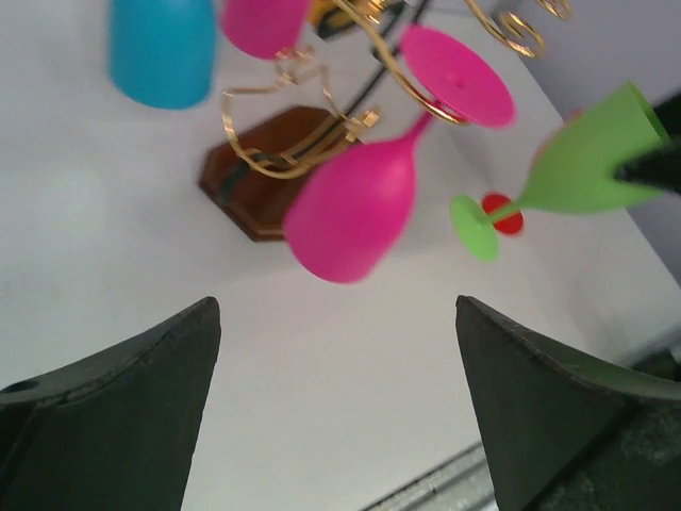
- Can you tell how much farther the camera is from pixel (164, 297) than from pixel (621, 108)? Write numbers in words.
- four inches
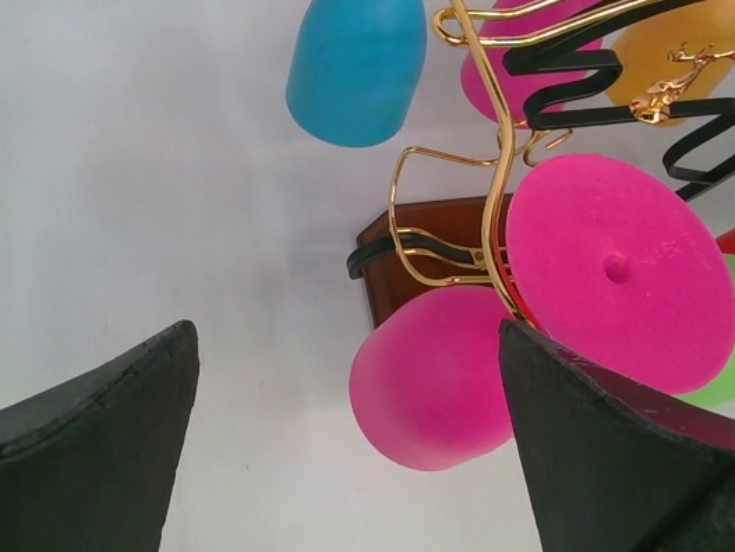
- Can you tell how much farther the camera is from pixel (360, 108) than from pixel (544, 198)? Write numbers in words.
- six inches
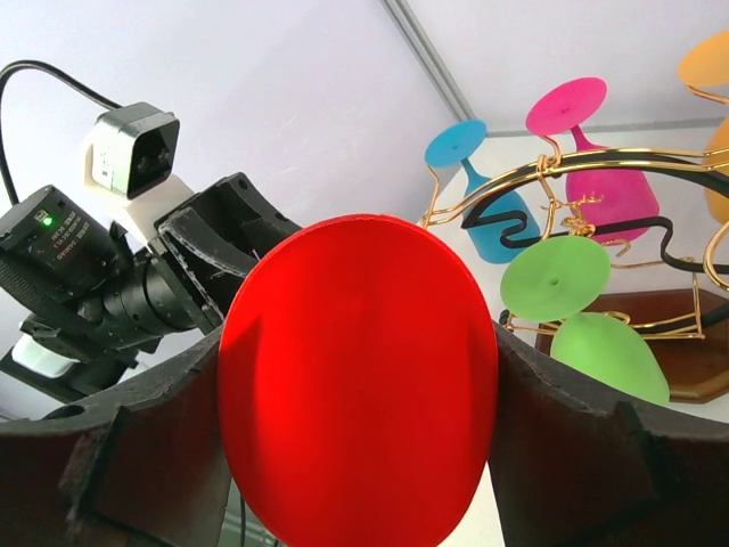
- Can you tell how much farther the camera is from pixel (560, 21) than from pixel (242, 357)? Write numbers in words.
- twenty-four inches
